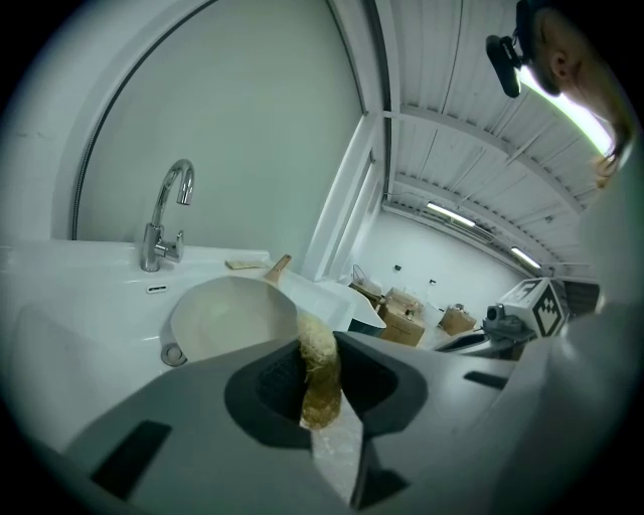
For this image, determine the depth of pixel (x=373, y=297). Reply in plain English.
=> The camera is separated from pixel (x=373, y=297) by 80.7 in.
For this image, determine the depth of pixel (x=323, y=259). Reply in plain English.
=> The camera is separated from pixel (x=323, y=259) by 60.1 in.
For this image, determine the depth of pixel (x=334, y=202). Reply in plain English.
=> The camera is separated from pixel (x=334, y=202) by 57.9 in.
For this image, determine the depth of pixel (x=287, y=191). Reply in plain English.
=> The camera is separated from pixel (x=287, y=191) by 35.3 in.
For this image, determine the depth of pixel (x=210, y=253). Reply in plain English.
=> The camera is separated from pixel (x=210, y=253) by 17.5 in.
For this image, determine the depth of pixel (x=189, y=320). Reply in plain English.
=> The camera is separated from pixel (x=189, y=320) by 11.4 in.
